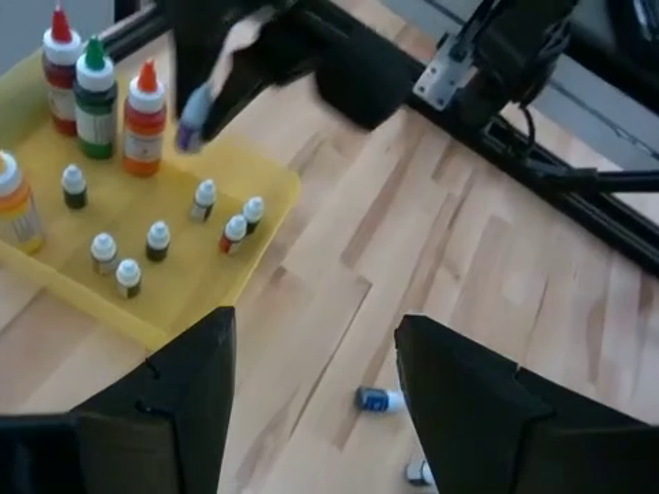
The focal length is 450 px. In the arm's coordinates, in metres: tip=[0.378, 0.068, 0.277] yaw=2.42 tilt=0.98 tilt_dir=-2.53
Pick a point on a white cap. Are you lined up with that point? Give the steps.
White cap: at (102, 244)
Spot straight below the gripper: (176, 473)
Error right in the image: about -0.081 m
Error up in the image: about 0.147 m
Image right, in the arm's axes = (cos(yaw), sin(yaw)) = (cos(2.42), sin(2.42)) = (-0.751, 0.661)
Image up, in the arm's axes = (-sin(yaw), cos(yaw)) = (-0.661, -0.751)
Move = error right * image right + error up * image up = -0.081 * (-0.751, 0.661) + 0.147 * (-0.661, -0.751) = (-0.036, -0.164) m
New position = tip + move = (0.378, 0.068) + (-0.036, -0.164) = (0.342, -0.096) m
Length of the move = sqrt((-0.036)^2 + (-0.164)^2) = 0.168 m
Lined up (within 0.02 m)? 0.168 >= 0.02, so no
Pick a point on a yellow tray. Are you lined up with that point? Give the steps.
Yellow tray: at (197, 281)
Spot straight below the gripper: (176, 473)
Error right in the image: about -0.002 m
Error up in the image: about 0.152 m
Image right, in the arm's axes = (cos(yaw), sin(yaw)) = (cos(2.42), sin(2.42)) = (-0.751, 0.661)
Image up, in the arm's axes = (-sin(yaw), cos(yaw)) = (-0.661, -0.751)
Move = error right * image right + error up * image up = -0.002 * (-0.751, 0.661) + 0.152 * (-0.661, -0.751) = (-0.099, -0.115) m
New position = tip + move = (0.378, 0.068) + (-0.099, -0.115) = (0.279, -0.047) m
Length of the move = sqrt((-0.099)^2 + (-0.115)^2) = 0.152 m
Lined up (within 0.02 m)? 0.152 >= 0.02, so no
